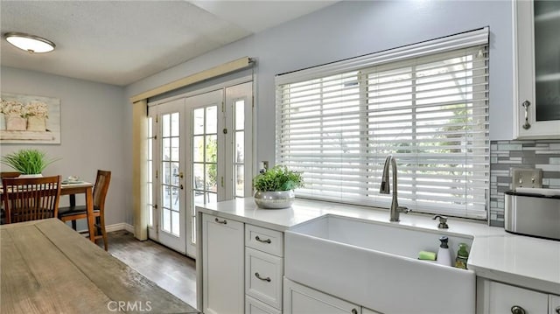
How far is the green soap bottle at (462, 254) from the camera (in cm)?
125.0
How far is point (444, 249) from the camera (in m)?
1.281
